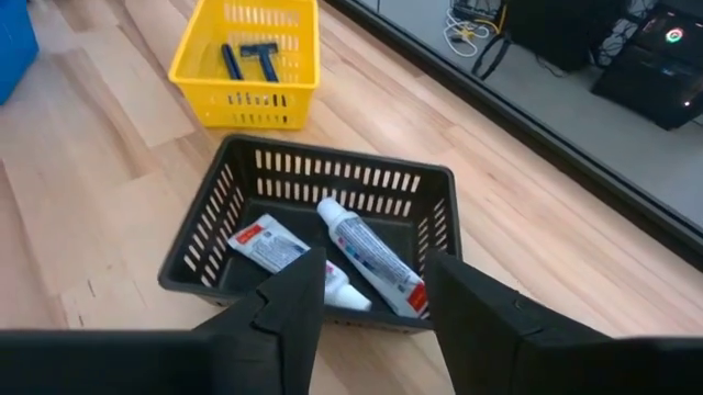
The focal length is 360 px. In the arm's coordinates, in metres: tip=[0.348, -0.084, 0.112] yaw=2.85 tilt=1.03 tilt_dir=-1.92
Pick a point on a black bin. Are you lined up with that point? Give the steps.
Black bin: pixel (313, 237)
Spot straight below the gripper: (347, 365)
Offset right in the image ~ -0.024 m
Offset up in the image ~ 0.085 m
Image right, in the arm's axes = (cos(yaw), sin(yaw)) = (cos(2.85), sin(2.85)) = (-0.958, 0.287)
Image up, in the arm's axes = (-sin(yaw), cos(yaw)) = (-0.287, -0.958)
Move = offset right * image right + offset up * image up = -0.024 * (-0.958, 0.287) + 0.085 * (-0.287, -0.958) = (-0.001, -0.088) m
Goal = tip + move = (0.348, -0.084) + (-0.001, -0.088) = (0.347, -0.172) m
Length of the move = sqrt((-0.001)**2 + (-0.088)**2) = 0.088 m
Lined up (within 0.02 m)? 0.088 >= 0.02, so no
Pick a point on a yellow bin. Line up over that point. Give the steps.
Yellow bin: pixel (247, 52)
Spot straight below the gripper: (347, 365)
Offset right in the image ~ -0.106 m
Offset up in the image ~ 0.294 m
Image right, in the arm's axes = (cos(yaw), sin(yaw)) = (cos(2.85), sin(2.85)) = (-0.958, 0.287)
Image up, in the arm's axes = (-sin(yaw), cos(yaw)) = (-0.287, -0.958)
Move = offset right * image right + offset up * image up = -0.106 * (-0.958, 0.287) + 0.294 * (-0.287, -0.958) = (0.017, -0.312) m
Goal = tip + move = (0.348, -0.084) + (0.017, -0.312) = (0.365, -0.396) m
Length of the move = sqrt(0.017**2 + (-0.312)**2) = 0.312 m
Lined up already (within 0.02 m)? 0.312 >= 0.02, so no
